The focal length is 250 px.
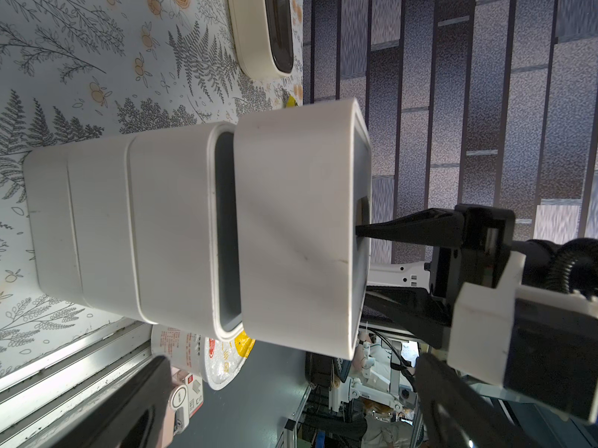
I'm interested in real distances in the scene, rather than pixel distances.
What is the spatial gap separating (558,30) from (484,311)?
87.7 cm

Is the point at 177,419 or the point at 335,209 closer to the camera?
the point at 335,209

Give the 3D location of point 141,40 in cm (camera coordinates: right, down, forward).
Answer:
(-17.6, -19.2, 27.3)

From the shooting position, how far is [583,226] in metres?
0.639

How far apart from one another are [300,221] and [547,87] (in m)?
0.856

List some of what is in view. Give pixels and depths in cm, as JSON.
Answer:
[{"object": "grey lid", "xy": [226, 233], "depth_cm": 13.7}]

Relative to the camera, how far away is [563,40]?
619 millimetres

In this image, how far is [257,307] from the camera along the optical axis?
13.0 centimetres

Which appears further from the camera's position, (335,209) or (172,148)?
(172,148)

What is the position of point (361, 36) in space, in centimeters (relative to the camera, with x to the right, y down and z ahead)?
(18.8, -53.1, 76.6)

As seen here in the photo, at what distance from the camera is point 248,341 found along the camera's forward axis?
12.71 inches

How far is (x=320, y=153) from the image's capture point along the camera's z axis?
11.1cm

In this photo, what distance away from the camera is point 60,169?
16.8cm

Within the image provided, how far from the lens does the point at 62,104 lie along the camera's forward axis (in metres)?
0.209

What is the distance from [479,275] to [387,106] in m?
0.702

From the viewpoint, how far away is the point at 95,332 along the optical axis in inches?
9.52

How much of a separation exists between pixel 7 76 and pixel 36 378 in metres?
0.223

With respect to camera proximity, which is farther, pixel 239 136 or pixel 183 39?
pixel 183 39
